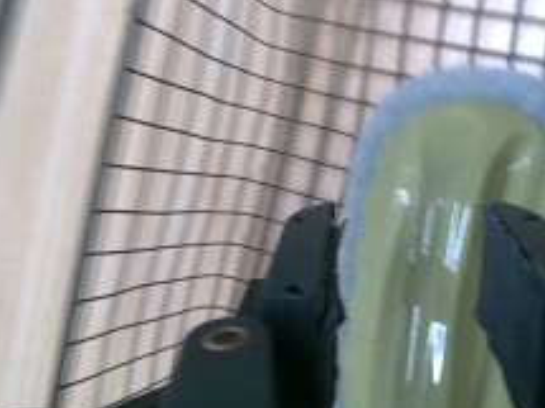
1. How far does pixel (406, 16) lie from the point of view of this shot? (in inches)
7.6
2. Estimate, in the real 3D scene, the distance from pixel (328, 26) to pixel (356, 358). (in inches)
4.8
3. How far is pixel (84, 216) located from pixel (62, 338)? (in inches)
2.4
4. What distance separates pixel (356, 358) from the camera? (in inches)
6.2
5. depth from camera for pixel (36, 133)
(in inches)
11.4
